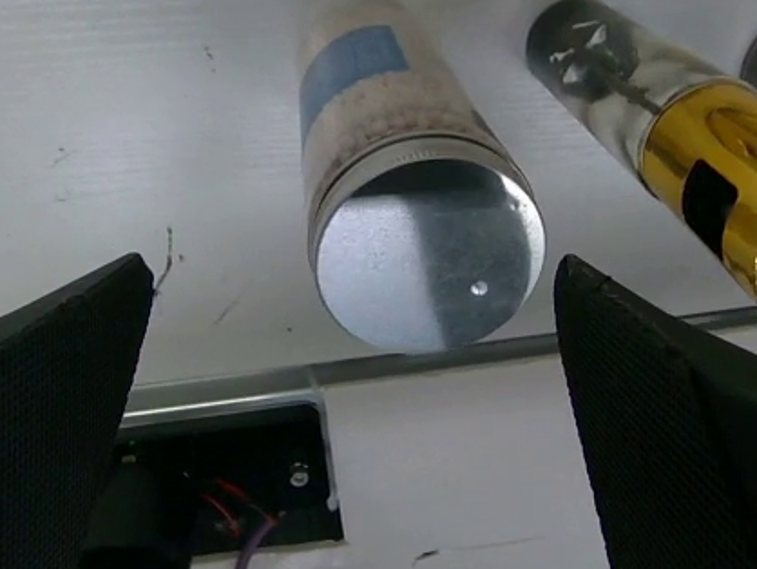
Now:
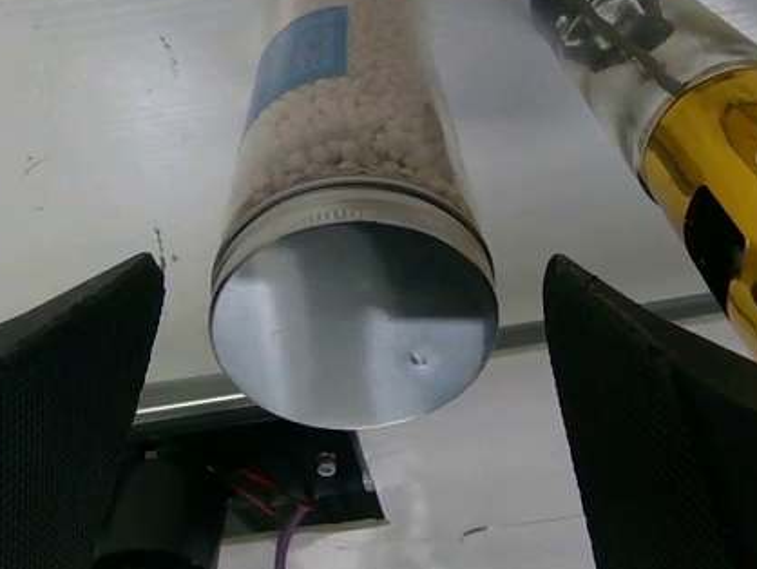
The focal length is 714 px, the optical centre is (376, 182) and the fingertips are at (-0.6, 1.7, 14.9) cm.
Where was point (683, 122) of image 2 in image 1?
[674, 126]
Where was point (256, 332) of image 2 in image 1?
[353, 255]
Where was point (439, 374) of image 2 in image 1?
[489, 303]
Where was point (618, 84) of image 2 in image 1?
[611, 109]
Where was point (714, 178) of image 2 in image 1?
[706, 157]
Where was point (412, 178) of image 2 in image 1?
[475, 138]
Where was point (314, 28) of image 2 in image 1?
[366, 39]
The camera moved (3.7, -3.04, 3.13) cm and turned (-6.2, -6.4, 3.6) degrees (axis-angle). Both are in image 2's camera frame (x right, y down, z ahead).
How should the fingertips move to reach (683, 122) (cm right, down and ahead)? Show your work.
In image 1: (674, 126)
Lens distortion: small
With the camera's turn undone = (674, 126) rotated by (6.2, 6.4, -3.6) degrees = (772, 19)
Shift in y = 19 - 122 = -103 px
Pixels from centre = 19 - 182 = -163 px
Depth = (focal length * move down - pixels from centre * move ahead) / shift = (714 * (-3.04) - (-163) * 3.13) / (-103) = (-2170.56 - (-510.19)) / (-103) = -1660.37 / (-103) = 16.1 cm
Right of the camera = (x - centre x) * depth / focal length = (683 - 376) * 16.1 / 714 = 6.9 cm
Down from the camera = (y - centre y) * depth / focal length = (122 - 182) * 16.1 / 714 = -1.4 cm
Offset = (right, down, depth) - fingertips = (6.9, -1.4, 16.1) - (-0.6, 1.7, 14.9) = (7.5, -3.1, 1.2) cm
Would the fingertips close on that exact spot? no
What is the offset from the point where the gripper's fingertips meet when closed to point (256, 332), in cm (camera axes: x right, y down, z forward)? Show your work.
In image 1: (353, 255)
Lens distortion: small
With the camera's turn undone = (353, 255) rotated by (6.2, 6.4, -3.6) degrees = (435, 176)
Shift in x = 435 - 256 = 179 px
Pixels from centre = 435 - 376 = 59 px
Depth = (focal length * move right - pixels from centre * move ahead) / shift = (714 * 3.7 - 59 * 3.13) / 179 = (2641.8 - 184.67) / 179 = 2457.13 / 179 = 13.7 cm
Right of the camera = (x - centre x) * depth / focal length = (256 - 376) * 13.7 / 714 = -2.3 cm
Down from the camera = (y - centre y) * depth / focal length = (332 - 182) * 13.7 / 714 = 2.9 cm
Offset = (right, down, depth) - fingertips = (-2.3, 2.9, 13.7) - (-0.6, 1.7, 14.9) = (-1.7, 1.2, -1.2) cm
Would the fingertips close on that exact spot? yes
